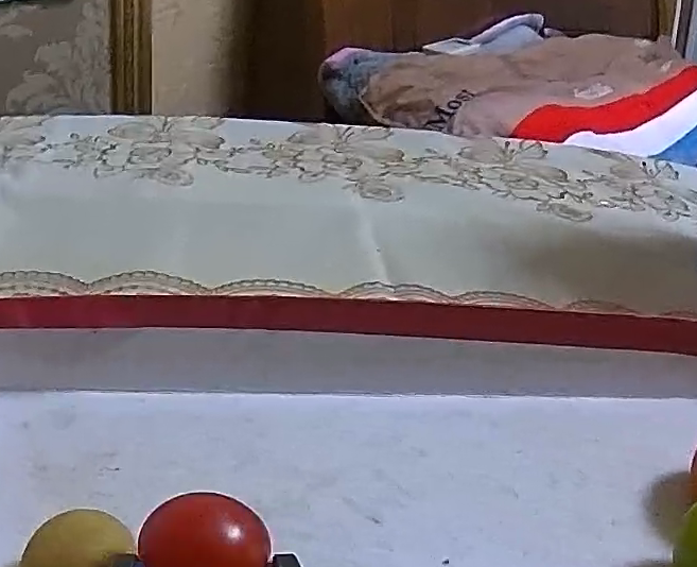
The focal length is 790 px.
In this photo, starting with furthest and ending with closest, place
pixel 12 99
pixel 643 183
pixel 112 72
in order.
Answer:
1. pixel 112 72
2. pixel 12 99
3. pixel 643 183

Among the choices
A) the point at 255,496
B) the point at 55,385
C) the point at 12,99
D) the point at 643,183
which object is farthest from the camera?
the point at 12,99

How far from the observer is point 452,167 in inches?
20.56

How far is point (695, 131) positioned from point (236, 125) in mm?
1239

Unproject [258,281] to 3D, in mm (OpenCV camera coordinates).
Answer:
(-39, -1, 345)

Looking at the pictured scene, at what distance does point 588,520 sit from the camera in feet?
0.758

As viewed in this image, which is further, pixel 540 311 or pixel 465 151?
pixel 465 151

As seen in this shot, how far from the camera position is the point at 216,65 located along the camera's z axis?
3.780 ft

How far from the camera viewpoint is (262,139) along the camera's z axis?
530 mm

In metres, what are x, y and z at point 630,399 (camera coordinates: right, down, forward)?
(0.111, 0.042, 0.293)

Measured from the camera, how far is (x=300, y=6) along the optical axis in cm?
112.4

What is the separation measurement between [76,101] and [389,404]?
0.804 m

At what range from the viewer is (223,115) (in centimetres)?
119.8

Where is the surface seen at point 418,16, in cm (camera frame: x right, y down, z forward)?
(13.3, -46.2, 132.5)

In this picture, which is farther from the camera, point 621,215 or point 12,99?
point 12,99

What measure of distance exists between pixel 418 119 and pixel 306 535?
0.870 m

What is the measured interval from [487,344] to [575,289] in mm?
126

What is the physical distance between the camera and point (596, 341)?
0.934ft

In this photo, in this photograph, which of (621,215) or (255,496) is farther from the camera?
(621,215)

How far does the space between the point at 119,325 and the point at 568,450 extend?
156 mm

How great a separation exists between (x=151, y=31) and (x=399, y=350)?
2.772 ft

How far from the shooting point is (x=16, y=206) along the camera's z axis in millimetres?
378

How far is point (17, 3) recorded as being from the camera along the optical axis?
2.701 ft
